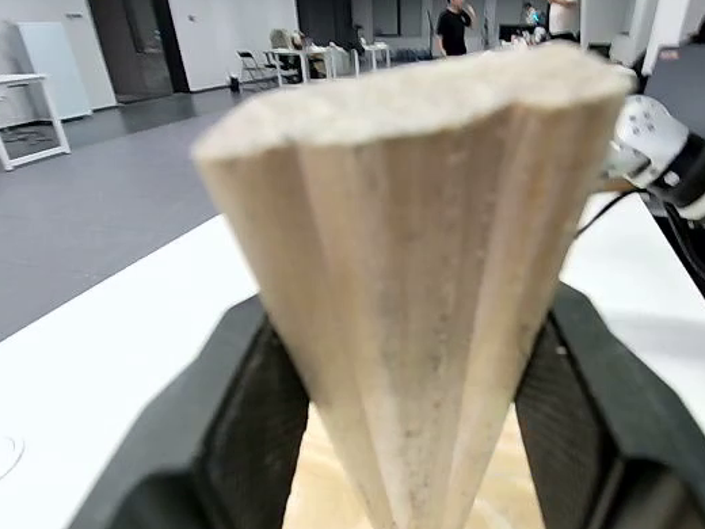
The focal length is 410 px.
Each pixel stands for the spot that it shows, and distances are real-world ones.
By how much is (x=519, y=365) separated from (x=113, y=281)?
572 mm

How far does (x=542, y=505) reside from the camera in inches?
2.77

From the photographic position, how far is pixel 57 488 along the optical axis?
11.88 inches

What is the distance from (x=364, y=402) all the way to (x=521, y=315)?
0.102 ft

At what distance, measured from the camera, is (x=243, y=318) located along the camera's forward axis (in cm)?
6.9

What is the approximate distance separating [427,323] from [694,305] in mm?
491

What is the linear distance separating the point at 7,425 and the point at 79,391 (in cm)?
5.1

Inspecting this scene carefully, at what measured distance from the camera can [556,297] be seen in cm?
7.2

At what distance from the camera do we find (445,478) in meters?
0.089

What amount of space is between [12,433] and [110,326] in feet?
0.441

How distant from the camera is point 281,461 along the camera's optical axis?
72mm

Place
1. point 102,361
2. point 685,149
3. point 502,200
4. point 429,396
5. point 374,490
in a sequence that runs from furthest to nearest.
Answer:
point 102,361, point 685,149, point 374,490, point 429,396, point 502,200

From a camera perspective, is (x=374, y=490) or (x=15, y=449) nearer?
(x=374, y=490)

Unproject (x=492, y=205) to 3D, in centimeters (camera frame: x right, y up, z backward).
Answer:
(1.7, 0.7, -4.9)

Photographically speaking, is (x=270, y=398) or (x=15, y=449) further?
(x=15, y=449)

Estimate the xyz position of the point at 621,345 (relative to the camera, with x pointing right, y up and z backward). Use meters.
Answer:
(0.040, -0.012, -0.058)

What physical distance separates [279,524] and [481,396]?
4.2cm

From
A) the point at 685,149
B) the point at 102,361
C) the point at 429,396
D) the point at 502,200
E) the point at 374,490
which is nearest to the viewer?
the point at 502,200

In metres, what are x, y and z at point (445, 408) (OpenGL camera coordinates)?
(0.017, -0.026, -0.072)

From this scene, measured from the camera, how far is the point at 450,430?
0.077 meters

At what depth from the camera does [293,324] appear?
6.6 cm

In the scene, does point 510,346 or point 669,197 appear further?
point 669,197

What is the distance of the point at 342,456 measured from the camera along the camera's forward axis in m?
0.095
